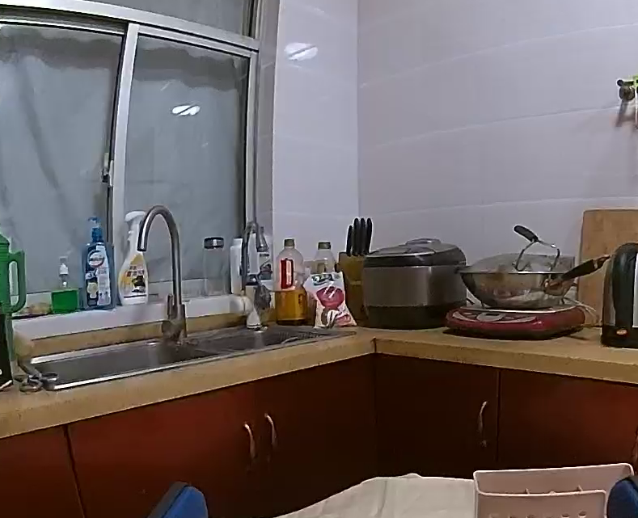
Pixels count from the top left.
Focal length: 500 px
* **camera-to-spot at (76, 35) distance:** 1.468 m
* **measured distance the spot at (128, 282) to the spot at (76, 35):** 0.908 m
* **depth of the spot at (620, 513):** 0.086 m
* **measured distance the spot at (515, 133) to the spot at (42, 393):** 1.533 m
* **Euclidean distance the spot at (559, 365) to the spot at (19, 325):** 1.321 m
